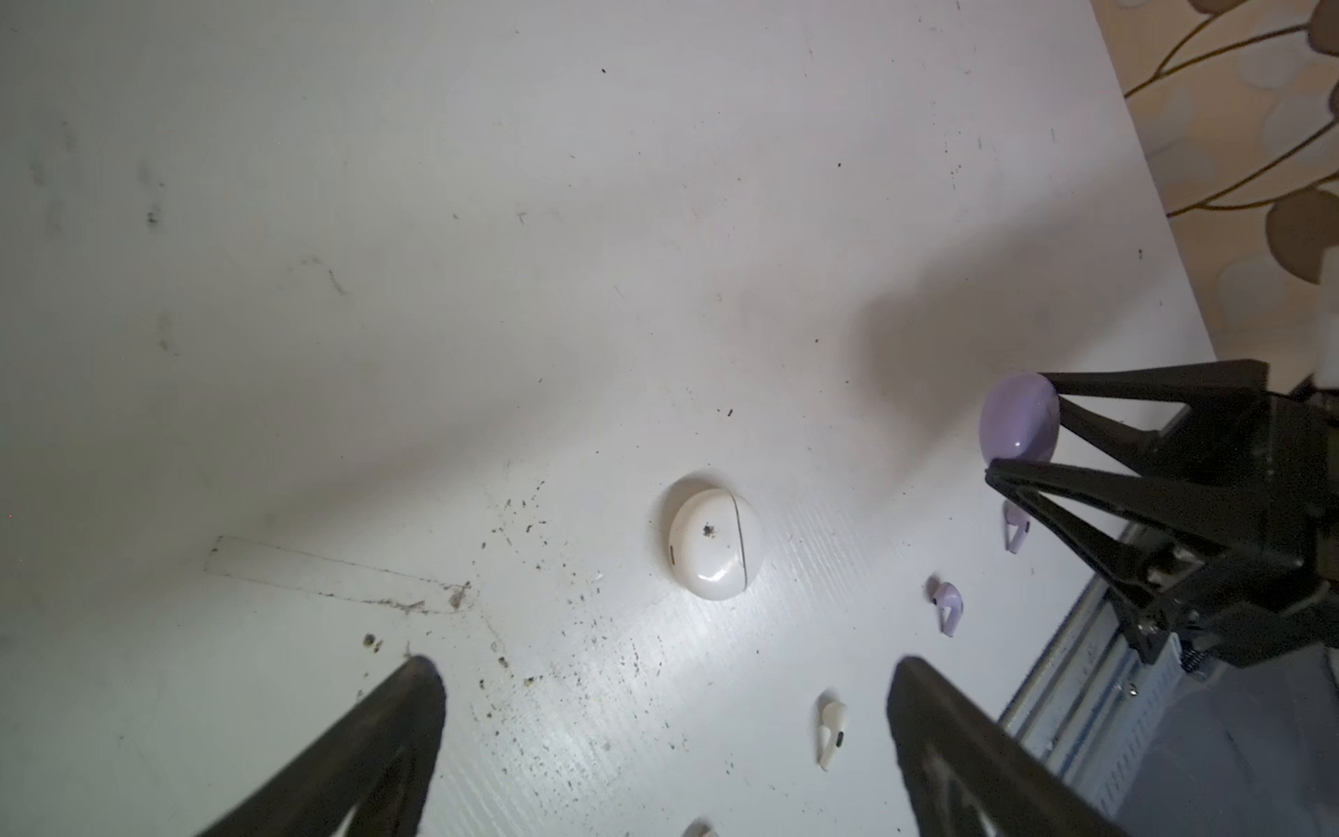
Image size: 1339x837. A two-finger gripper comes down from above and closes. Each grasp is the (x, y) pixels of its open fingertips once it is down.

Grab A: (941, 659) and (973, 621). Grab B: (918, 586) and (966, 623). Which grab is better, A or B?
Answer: B

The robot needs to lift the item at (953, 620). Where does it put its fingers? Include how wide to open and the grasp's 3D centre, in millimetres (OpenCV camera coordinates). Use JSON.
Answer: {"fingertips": [[925, 620], [958, 584]], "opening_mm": 38, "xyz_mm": [176, 111, 302]}

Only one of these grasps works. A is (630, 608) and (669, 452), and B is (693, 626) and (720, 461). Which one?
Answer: B

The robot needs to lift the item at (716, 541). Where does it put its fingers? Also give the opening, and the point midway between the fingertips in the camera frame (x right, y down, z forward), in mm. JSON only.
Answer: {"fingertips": [[694, 619], [722, 469]], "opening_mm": 71, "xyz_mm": [20, 59, 236]}

